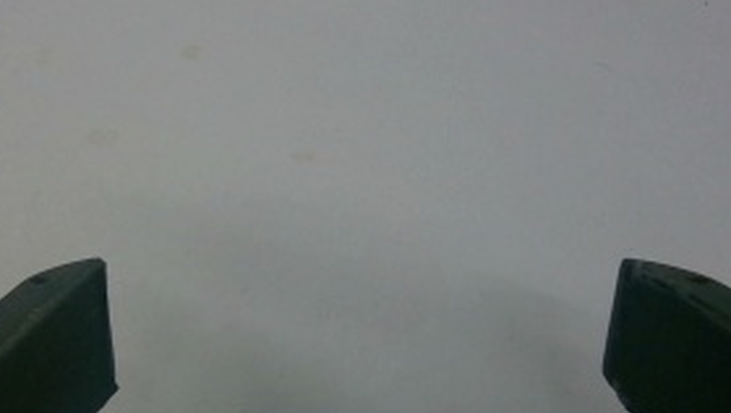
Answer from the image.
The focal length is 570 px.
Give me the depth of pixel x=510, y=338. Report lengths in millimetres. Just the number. 137
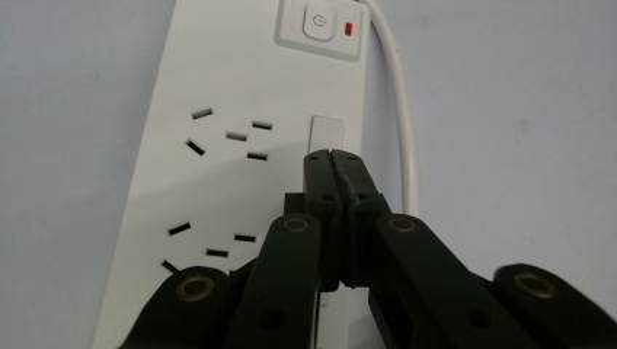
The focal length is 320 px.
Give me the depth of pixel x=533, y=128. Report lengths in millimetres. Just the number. 191
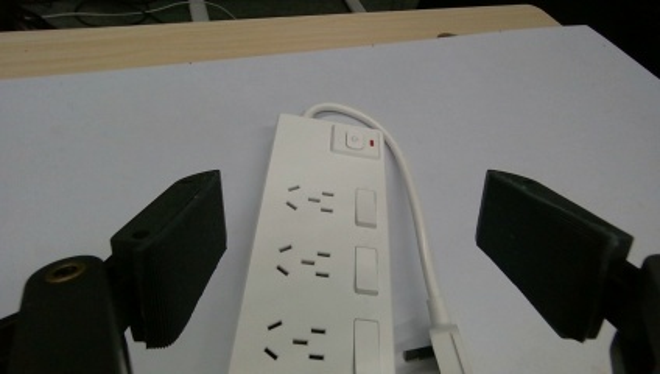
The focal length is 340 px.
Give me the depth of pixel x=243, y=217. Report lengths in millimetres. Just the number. 239
